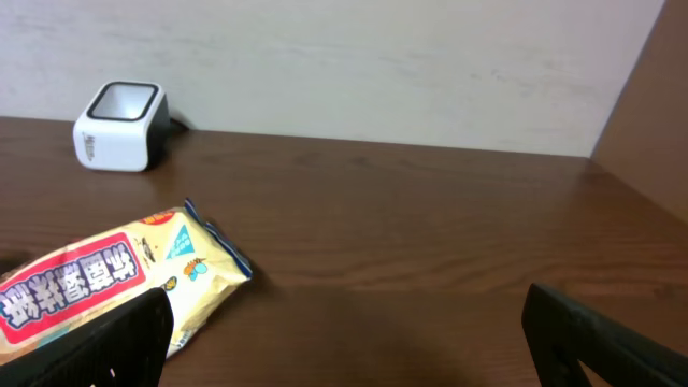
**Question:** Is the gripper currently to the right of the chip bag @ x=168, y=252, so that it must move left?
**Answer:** Yes

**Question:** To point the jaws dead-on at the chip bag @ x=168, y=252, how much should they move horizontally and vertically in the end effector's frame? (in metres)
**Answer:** 0.134 m to the left and 0.082 m down

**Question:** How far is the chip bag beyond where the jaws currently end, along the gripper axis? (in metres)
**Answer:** Roughly 0.151 m

